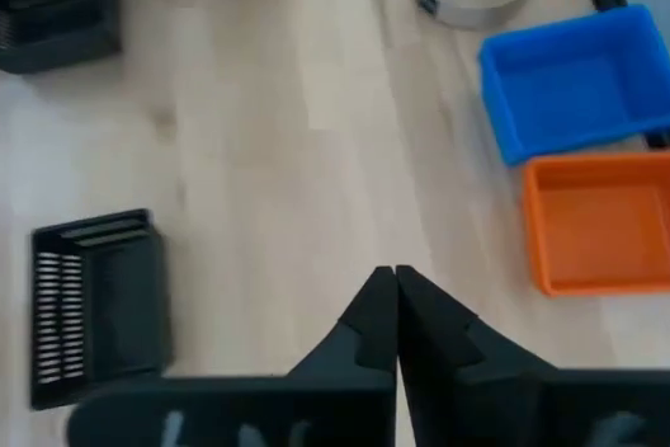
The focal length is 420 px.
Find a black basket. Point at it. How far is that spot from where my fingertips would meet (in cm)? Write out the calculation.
Where the fingertips would meet: at (393, 289), depth ≈ 10.9 cm
Black basket: at (102, 332), depth ≈ 40.5 cm
Ahead = object depth - fingertip depth = 40.5 - 10.9 = 29.6 cm
Right of the fingertips ≈ -25.8 cm
Down from the fingertips ≈ 9.3 cm
Straight-line distance = √(ahead² + right² + down²) = √(29.6² + (-25.8)² + 9.3²) = 40.4 cm
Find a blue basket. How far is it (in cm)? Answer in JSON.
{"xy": [584, 89], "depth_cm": 41.7}
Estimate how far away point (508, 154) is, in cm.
39.3
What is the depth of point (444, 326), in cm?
7.1
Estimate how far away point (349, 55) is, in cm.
45.6
